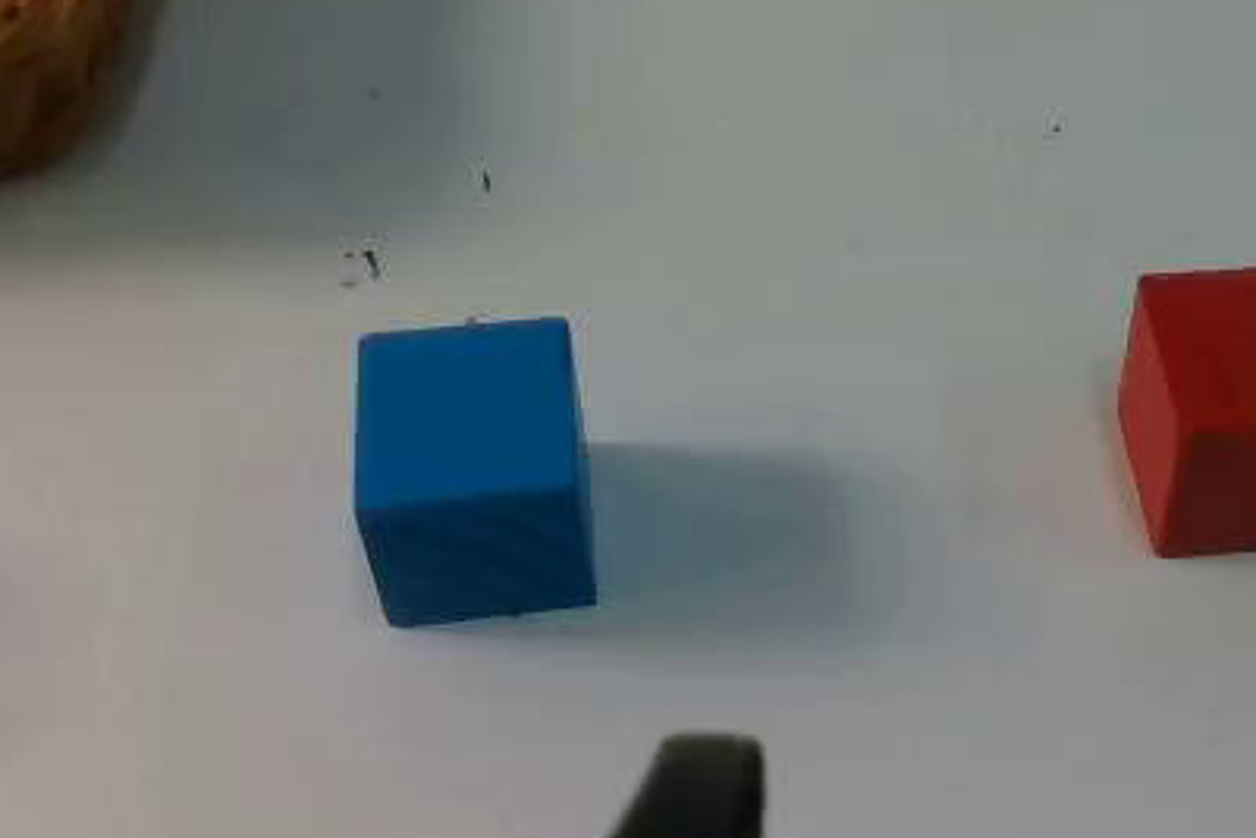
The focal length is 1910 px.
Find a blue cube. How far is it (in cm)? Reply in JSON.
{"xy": [469, 431], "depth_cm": 42.9}
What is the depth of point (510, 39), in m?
0.59
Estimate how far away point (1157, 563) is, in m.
0.47
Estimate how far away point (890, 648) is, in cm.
45.1
